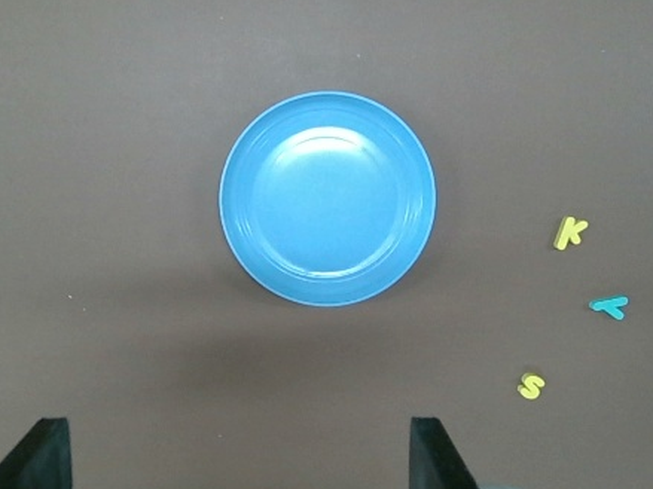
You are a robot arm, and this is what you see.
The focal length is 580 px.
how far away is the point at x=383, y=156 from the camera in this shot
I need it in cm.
54
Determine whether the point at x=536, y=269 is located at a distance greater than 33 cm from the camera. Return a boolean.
True
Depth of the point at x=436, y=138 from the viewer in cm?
55
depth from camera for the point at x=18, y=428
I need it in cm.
56
